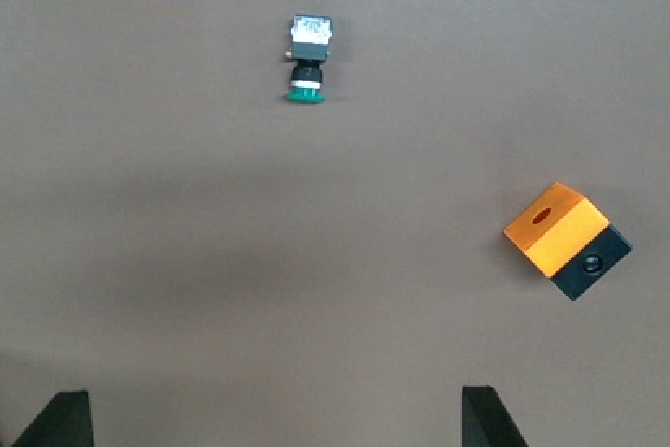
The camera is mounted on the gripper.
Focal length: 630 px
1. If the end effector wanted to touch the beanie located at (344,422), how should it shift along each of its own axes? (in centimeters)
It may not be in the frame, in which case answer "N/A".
N/A
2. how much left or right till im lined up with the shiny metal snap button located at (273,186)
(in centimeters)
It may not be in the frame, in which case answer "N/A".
N/A
